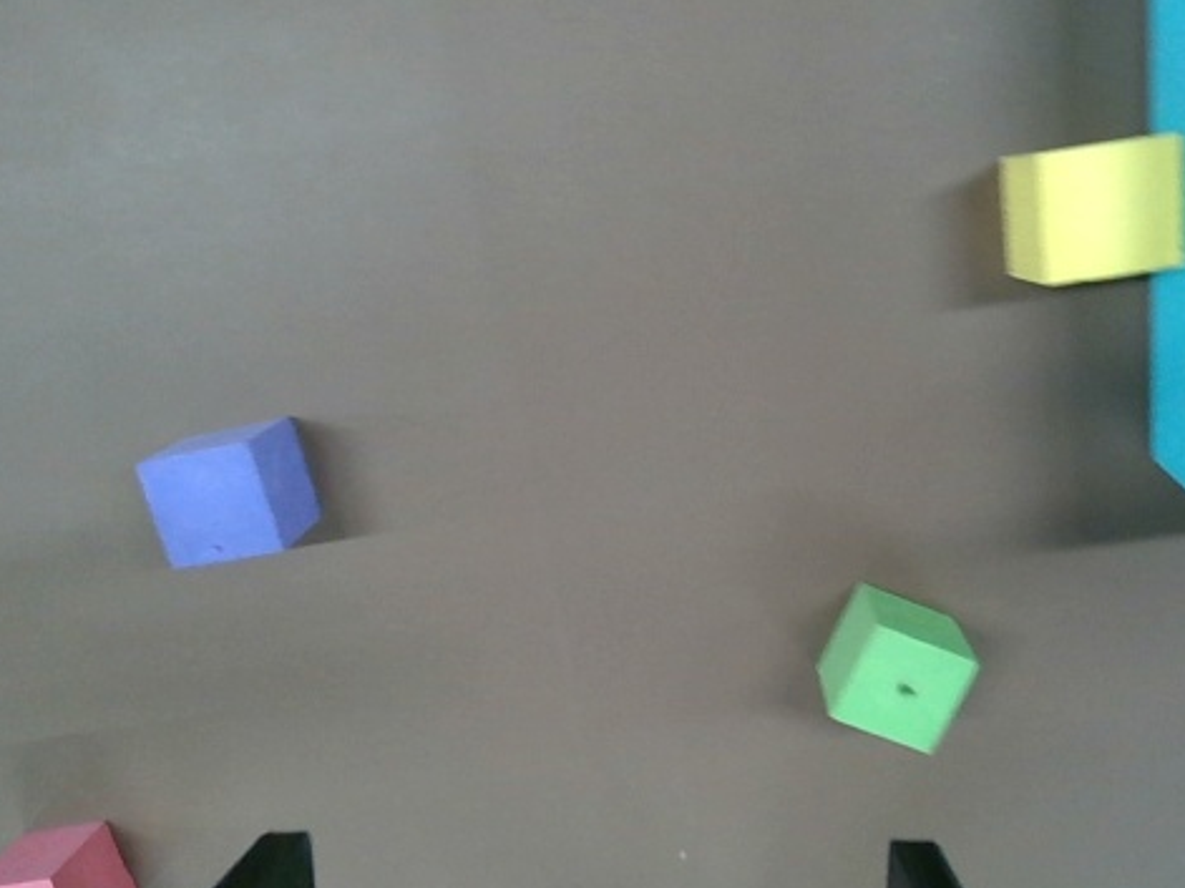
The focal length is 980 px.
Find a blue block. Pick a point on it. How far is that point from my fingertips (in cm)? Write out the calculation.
Where the fingertips would meet: at (608, 861), depth ≈ 16.4 cm
Blue block: at (227, 491), depth ≈ 49.7 cm
Ahead = object depth − fingertip depth = 49.7 − 16.4 = 33.3 cm
Right of the fingertips ≈ -21.7 cm
Down from the fingertips ≈ -6.8 cm
Straight-line distance = √(ahead² + right² + down²) = √(33.3² + (-21.7)² + (-6.8)²) = 40.3 cm
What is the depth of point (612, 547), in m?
0.564
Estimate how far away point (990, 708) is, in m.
0.587
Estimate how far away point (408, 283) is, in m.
0.521
